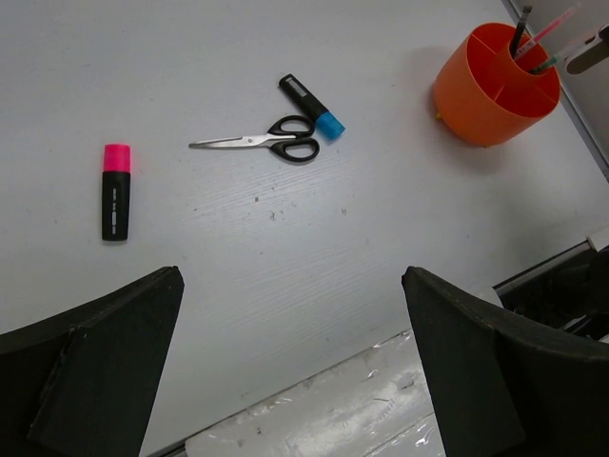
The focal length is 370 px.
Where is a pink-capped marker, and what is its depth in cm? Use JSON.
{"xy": [117, 154], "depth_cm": 39.3}
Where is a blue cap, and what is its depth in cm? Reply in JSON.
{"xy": [326, 123], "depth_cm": 47.3}
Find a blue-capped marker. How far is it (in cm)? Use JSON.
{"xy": [292, 88], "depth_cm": 47.9}
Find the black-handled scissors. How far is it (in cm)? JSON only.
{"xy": [280, 140], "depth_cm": 46.1}
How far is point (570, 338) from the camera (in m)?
0.078
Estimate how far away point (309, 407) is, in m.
0.384
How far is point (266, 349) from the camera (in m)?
0.390
